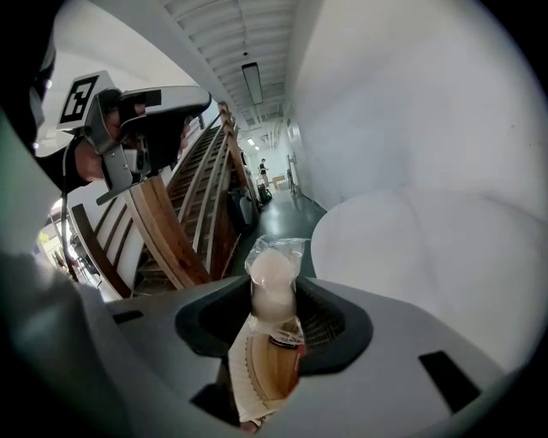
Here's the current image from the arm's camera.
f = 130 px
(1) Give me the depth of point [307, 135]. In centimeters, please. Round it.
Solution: roughly 179 centimeters
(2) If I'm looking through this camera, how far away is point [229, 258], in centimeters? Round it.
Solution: roughly 148 centimeters
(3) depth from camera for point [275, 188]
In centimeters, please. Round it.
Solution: roughly 388 centimeters
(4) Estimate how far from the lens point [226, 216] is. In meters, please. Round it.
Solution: roughly 1.69 meters
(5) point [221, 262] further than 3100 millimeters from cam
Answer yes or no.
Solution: no
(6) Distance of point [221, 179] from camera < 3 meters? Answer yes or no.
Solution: yes
